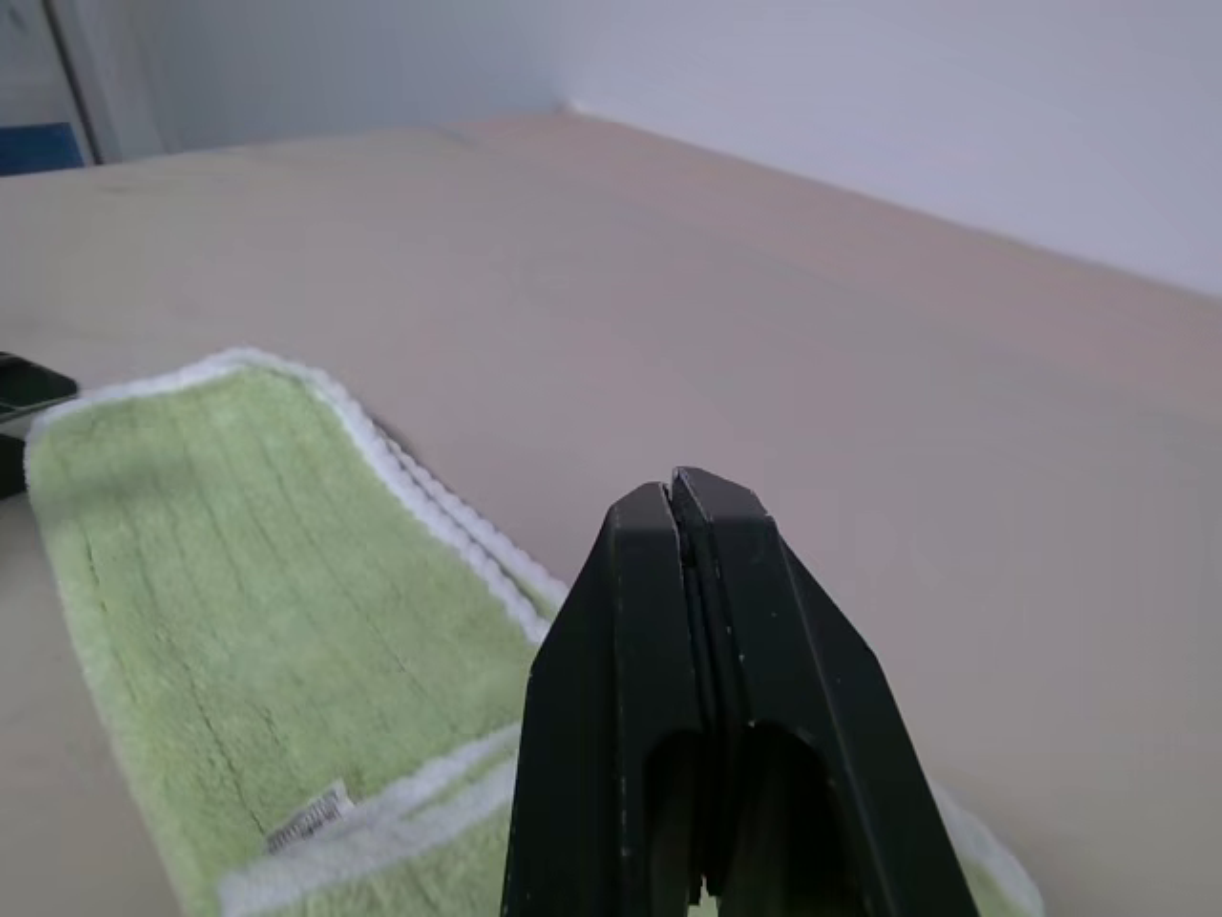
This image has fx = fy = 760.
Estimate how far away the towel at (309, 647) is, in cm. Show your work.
Physical size ≈ 12.9 cm
Opposite edges: (100, 711), (549, 575)
Apparent size = √((549 − 100)² + (711 − 575)²) = 469 px
Depth = focal length × physical size ÷ apparent size = 760 × 12.9 ÷ 469 = 20.9 cm
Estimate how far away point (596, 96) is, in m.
0.82
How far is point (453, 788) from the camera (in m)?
0.17
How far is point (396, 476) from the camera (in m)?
0.28
